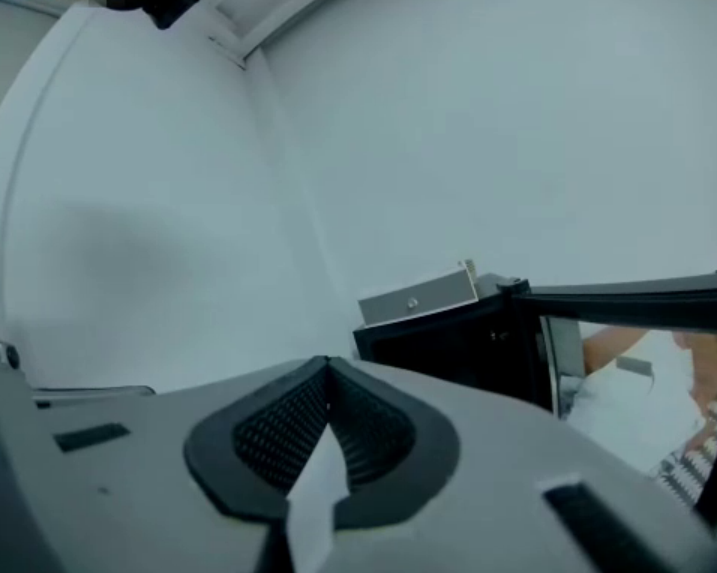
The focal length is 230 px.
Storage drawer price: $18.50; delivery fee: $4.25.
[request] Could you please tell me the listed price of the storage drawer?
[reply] $18.50
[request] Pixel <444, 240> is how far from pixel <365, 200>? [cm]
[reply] In the real scene, pixel <365, 200> and pixel <444, 240> are separated by 32.7 cm, point to point.
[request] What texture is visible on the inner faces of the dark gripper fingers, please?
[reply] A mesh-like grid texture
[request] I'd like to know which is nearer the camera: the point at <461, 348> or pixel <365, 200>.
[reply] From the camera's viewpoint, the closer of the point at <461, 348> and pixel <365, 200> is the point at <461, 348>.
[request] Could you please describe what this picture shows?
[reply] A tilted, wide-angle view from a gripper shows its dark fingers in the foreground, pale walls behind, and a grey box-like object on top of a black piece of furniture or appliance.
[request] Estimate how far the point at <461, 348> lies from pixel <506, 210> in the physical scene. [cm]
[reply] The 3D distance between pixel <506, 210> and the point at <461, 348> comes to 49.1 cm.
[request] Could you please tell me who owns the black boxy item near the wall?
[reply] I'm afraid the photo can't tell me who owns it.
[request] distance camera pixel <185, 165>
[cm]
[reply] Measured from the camera, pixel <185, 165> is 53.8 cm away.
